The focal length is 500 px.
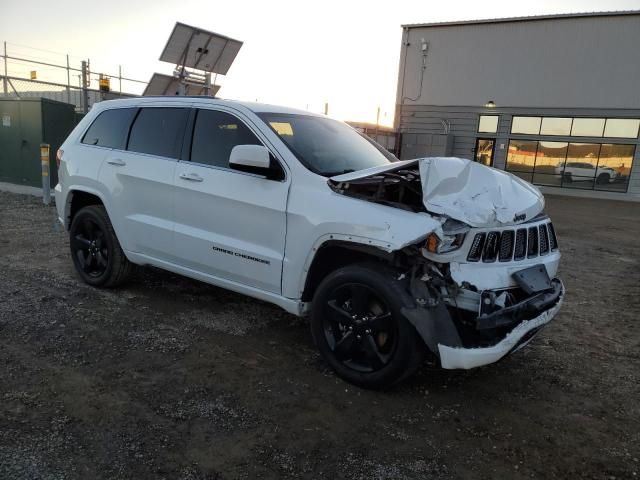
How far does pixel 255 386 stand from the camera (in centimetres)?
334

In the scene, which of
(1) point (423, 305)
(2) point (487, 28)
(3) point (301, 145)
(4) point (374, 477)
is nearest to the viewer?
(4) point (374, 477)

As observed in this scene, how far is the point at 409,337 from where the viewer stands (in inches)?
119

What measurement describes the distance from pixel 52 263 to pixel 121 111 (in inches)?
88.3

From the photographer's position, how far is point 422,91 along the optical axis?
25516 mm

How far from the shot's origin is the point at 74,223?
5105 mm

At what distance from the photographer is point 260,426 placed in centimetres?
289

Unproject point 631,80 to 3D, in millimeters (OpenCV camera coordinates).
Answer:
(13289, -6804, 21250)

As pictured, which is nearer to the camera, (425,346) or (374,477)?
(374,477)

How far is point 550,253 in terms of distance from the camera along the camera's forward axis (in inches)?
142

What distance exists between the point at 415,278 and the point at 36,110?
10923 mm

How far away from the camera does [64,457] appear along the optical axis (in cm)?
254

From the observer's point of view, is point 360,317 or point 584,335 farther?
point 584,335

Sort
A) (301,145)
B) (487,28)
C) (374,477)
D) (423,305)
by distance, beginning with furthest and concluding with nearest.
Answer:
(487,28)
(301,145)
(423,305)
(374,477)

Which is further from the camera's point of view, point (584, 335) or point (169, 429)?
point (584, 335)

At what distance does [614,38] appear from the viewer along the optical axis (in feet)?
70.1

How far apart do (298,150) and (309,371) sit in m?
1.64

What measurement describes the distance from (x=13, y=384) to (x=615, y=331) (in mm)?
4944

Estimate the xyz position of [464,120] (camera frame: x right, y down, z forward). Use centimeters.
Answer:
(721, -596, 2484)

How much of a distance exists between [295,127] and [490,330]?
2218mm

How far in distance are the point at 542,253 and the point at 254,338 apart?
7.56ft

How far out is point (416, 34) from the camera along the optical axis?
82.1 ft

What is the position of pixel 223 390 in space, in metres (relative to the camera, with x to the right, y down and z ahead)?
(-0.63, 0.99, 3.26)
